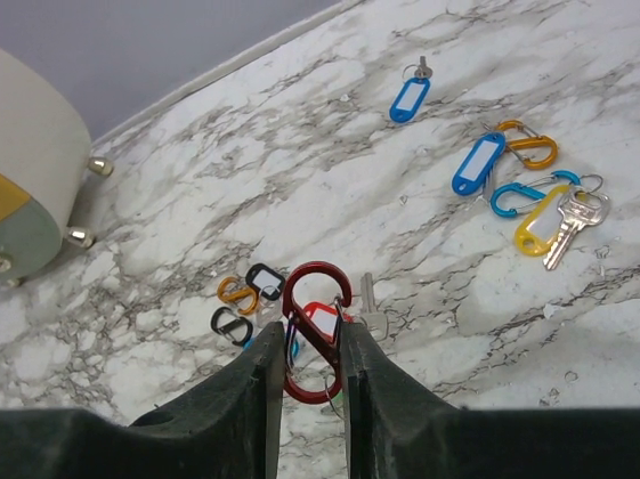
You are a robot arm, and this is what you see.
Question: If this photo were rotated a quarter turn clockwise, would the blue tag at [472, 173] end up above or below the small silver key at [375, 319]?
Answer: below

Question: Would the blue tag at [472, 173] have to move leftward in the picture to reach its centre?
Answer: yes

Question: Rejecting the object shown lower in the frame, which of the small silver key at [375, 319] or the blue tag at [472, 173] would be chosen?
Answer: the blue tag

Question: Would turning the camera left swing it toward or away from the orange carabiner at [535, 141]?
Answer: away from

Question: Sweeping your eyes across the image from left to right, which do you reach first, the small silver key at [375, 319] or the orange carabiner?
Answer: the small silver key

